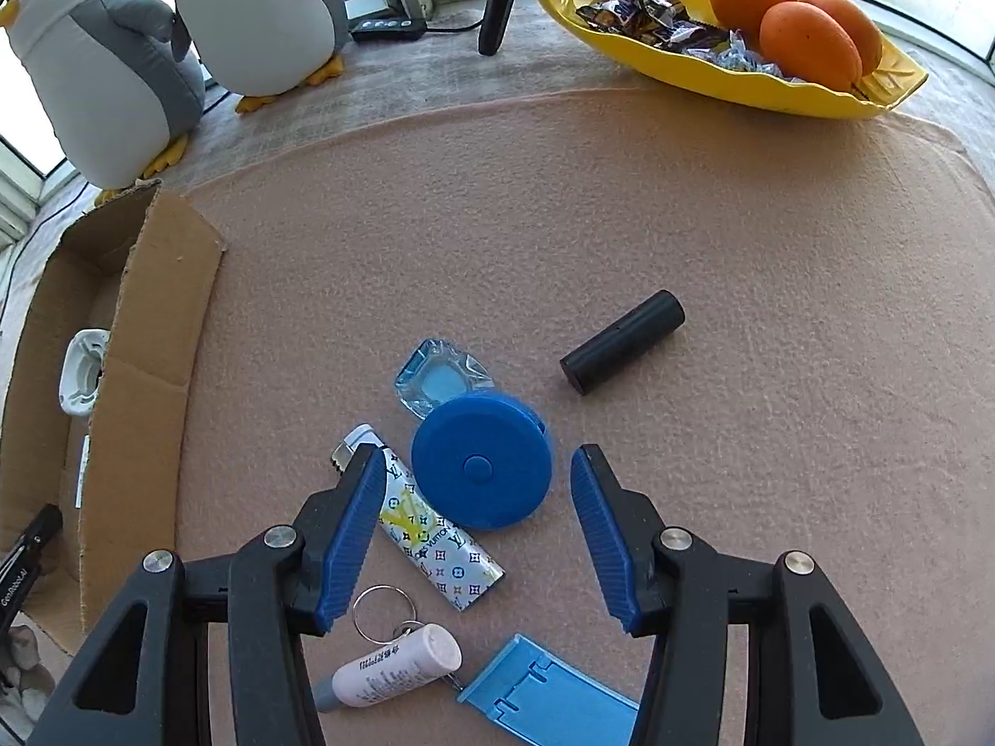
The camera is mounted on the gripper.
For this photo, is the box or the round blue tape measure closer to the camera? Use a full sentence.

The nearer to the camera, of the box and the round blue tape measure, is the round blue tape measure.

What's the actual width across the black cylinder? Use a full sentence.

From the image, the width of the black cylinder is estimated at 1.7 cm.

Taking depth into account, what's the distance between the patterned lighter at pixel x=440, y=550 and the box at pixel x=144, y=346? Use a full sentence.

The actual distance between the patterned lighter and the box is close to 16.8 cm.

